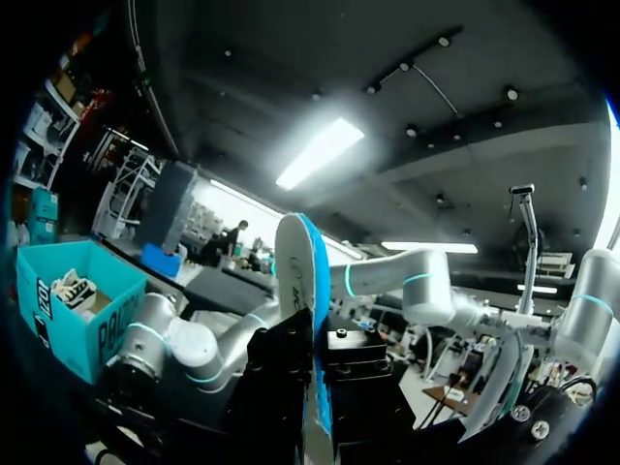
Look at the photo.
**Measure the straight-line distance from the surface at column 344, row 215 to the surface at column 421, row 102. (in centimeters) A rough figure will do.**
The segment joining the surface at column 344, row 215 and the surface at column 421, row 102 has a length of 311 cm.

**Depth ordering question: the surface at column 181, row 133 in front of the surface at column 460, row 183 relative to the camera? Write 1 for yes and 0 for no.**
0

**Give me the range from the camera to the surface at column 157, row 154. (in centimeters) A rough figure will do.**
The surface at column 157, row 154 appears at a camera distance of 309 cm.

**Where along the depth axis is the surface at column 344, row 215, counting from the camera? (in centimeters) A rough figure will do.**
Seen from the camera, the surface at column 344, row 215 lies at a depth of 444 cm.

